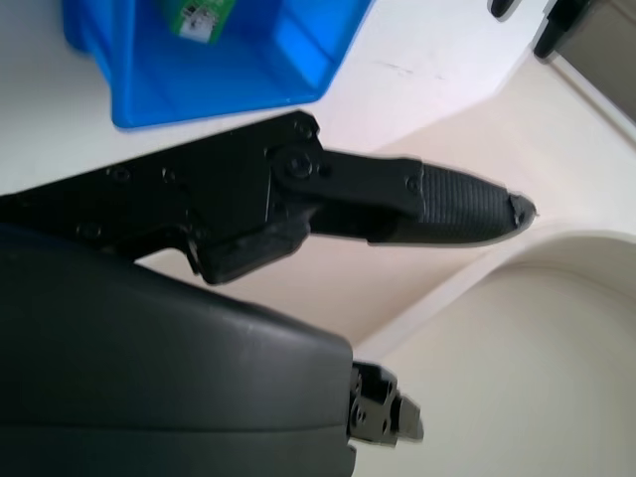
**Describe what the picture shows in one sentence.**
A black robot gripper with ridged fingertips is seen up close over a pale surface, with a blue plastic bin containing a green item at the top and a large, pale, rounded object at the right.

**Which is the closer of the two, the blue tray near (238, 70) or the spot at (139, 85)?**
The spot at (139, 85) is nearer.

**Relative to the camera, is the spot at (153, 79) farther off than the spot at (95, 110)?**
no

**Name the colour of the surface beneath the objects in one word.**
White

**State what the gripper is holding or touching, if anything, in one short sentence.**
The gripper isn't holding anything.

